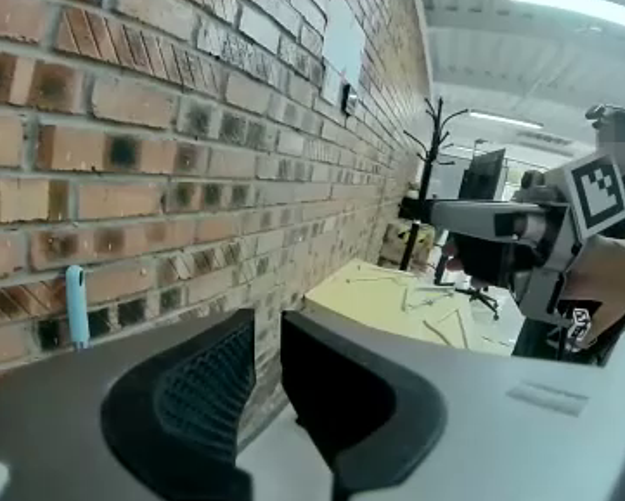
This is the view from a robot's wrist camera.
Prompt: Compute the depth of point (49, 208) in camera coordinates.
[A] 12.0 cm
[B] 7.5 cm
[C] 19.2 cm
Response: C

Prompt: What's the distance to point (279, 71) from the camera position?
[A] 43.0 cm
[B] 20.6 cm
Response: A

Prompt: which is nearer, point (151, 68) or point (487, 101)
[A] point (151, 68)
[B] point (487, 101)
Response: A

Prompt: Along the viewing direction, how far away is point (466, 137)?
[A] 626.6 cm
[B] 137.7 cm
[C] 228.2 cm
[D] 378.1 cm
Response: D

